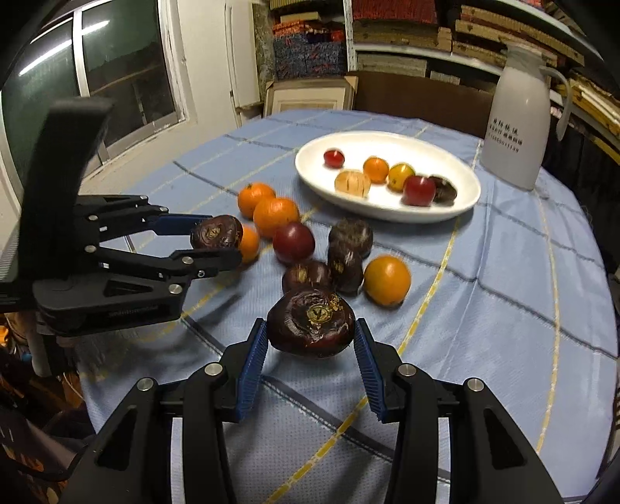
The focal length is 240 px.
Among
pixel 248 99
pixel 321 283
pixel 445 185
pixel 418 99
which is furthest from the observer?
pixel 248 99

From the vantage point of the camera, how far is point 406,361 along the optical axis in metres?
0.144

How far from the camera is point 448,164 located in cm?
31.1

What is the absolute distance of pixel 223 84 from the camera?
1094mm

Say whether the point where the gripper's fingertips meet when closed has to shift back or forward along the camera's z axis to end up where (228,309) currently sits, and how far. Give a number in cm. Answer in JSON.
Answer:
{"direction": "forward", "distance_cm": 5.8}

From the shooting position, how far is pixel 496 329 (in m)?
0.150

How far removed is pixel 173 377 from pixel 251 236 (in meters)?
0.134

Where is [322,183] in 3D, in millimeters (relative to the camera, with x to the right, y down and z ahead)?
(14, -106, 301)

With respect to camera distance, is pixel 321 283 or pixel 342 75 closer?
pixel 321 283

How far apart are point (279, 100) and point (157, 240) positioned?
1441mm

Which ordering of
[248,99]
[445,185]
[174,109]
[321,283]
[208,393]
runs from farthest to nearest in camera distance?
1. [248,99]
2. [174,109]
3. [445,185]
4. [321,283]
5. [208,393]

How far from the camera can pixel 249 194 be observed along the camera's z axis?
252mm

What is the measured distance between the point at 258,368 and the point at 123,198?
17.1cm

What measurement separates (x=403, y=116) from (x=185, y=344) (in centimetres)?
131.5

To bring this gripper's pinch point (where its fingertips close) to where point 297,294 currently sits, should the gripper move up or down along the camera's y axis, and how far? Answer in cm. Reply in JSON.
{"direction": "up", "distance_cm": 2.1}

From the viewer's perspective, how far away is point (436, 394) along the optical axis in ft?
0.198

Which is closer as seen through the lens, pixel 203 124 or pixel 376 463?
pixel 376 463

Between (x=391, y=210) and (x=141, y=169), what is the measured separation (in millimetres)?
1368

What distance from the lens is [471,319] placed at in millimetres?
159

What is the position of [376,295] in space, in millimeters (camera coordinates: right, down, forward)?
(47, 23, 170)

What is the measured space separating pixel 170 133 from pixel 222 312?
1.368 m

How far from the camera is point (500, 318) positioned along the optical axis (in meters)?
0.155

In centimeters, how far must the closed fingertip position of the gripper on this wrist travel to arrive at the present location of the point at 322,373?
3.9

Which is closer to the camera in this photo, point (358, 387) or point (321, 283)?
point (358, 387)

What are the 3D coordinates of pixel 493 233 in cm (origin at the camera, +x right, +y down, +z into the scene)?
(22.1, -3.7, 22.8)

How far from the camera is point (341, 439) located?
114 millimetres

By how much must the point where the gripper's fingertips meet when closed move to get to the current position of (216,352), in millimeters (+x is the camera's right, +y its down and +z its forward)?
(-73, 29, 30)
